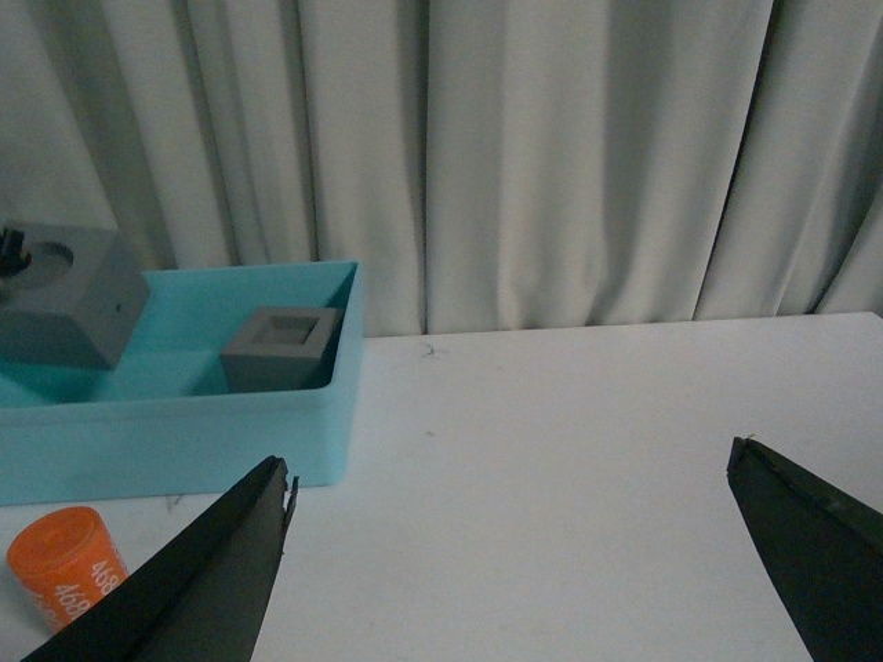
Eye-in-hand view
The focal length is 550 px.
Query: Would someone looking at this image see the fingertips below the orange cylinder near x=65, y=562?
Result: No.
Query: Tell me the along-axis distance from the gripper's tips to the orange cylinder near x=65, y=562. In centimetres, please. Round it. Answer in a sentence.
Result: The remaining forward travel before the fingers are even with the orange cylinder near x=65, y=562 is 12 centimetres.
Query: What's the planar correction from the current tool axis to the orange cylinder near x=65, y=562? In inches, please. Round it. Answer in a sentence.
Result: Aligning the claw with the orange cylinder near x=65, y=562 in the tool frame takes 9 inches left and 7 inches down.
